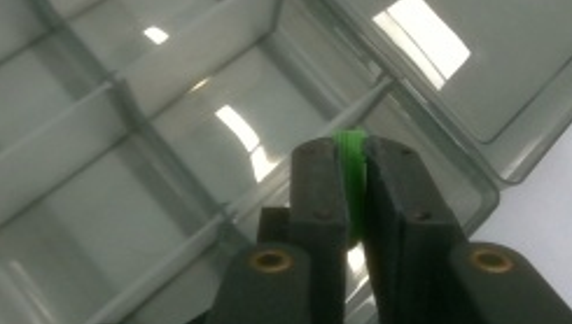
So which is further, pixel (278, 155) or pixel (47, 129)?
=> pixel (278, 155)
What distance separates pixel (276, 138) from the camera? In centimetres, please. A rough figure will do. Digits only.
=> 18
What is the distance between the camera and pixel (12, 231)? In centimetres, please. A rough figure will do. Digits only.
=> 16
How long would a straight line from pixel (47, 129) to pixel (552, 194) be? In centimetres, please. A rough figure will do. Digits only.
=> 18
Let me know the depth of pixel (552, 194). In centimetres, please. A rough figure will do. Digits only.
=> 19
Estimate how far from the lens pixel (430, 192) is. In centimetres, please. A rough figure will do. Digits only.
=> 8
What is the distance between pixel (402, 243) and pixel (12, 231), measured point to point? In centimetres, please. A rough figure will do. Digits only.
=> 14
Depth estimate for pixel (402, 243), please. In centimetres, please. A rough figure will do. Digits only.
=> 7
